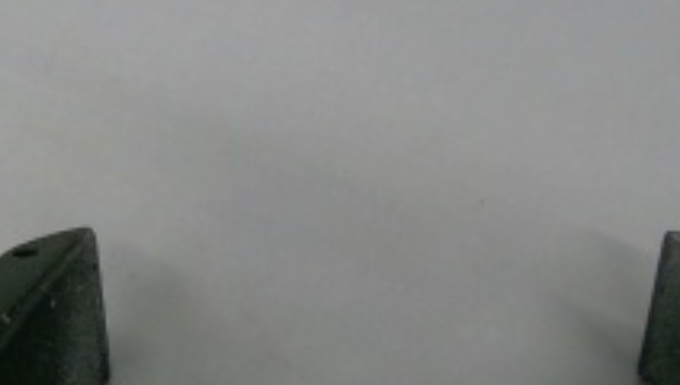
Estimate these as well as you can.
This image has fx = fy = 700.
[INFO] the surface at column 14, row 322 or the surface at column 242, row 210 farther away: the surface at column 242, row 210
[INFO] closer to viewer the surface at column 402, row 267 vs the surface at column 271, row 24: the surface at column 402, row 267
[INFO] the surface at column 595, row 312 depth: 106 mm
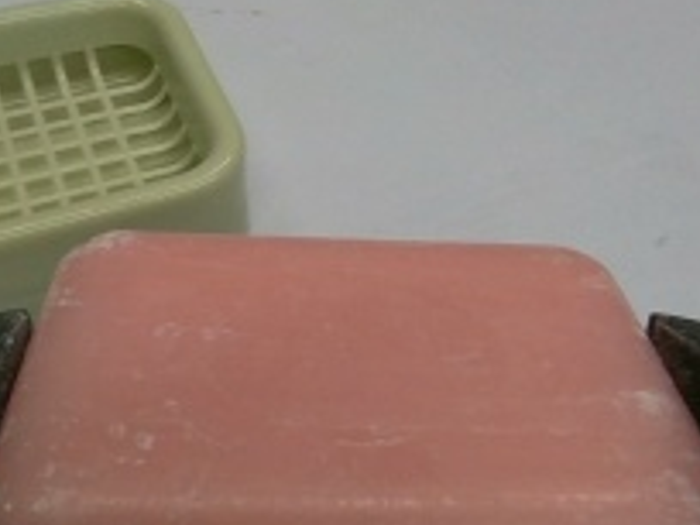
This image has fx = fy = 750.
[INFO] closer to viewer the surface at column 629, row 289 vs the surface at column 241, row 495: the surface at column 241, row 495
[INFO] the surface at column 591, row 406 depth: 80 mm
